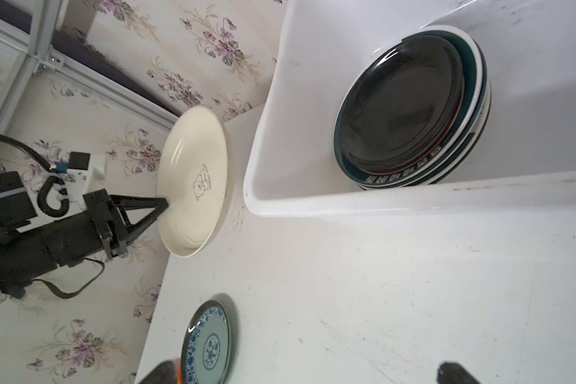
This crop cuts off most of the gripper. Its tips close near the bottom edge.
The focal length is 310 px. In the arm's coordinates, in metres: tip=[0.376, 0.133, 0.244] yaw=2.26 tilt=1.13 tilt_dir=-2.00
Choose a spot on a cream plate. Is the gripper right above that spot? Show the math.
Cream plate: at (193, 174)
Where the gripper would land: (500, 372)
Gap right in the image ≈ -0.317 m
Gap up in the image ≈ 0.254 m
Image right, in the arm's axes = (cos(yaw), sin(yaw)) = (cos(2.26), sin(2.26)) = (-0.636, 0.772)
Image up, in the arm's axes = (-sin(yaw), cos(yaw)) = (-0.772, -0.636)
Move = gap right × image right + gap up × image up = -0.317 × (-0.636, 0.772) + 0.254 × (-0.772, -0.636) = (0.006, -0.406) m
Target = tip + move = (0.376, 0.133) + (0.006, -0.406) = (0.382, -0.273) m
Distance to move = √(0.006² + (-0.406)²) = 0.406 m
Lined up (within 0.02 m)? 0.406 ≥ 0.02, so no
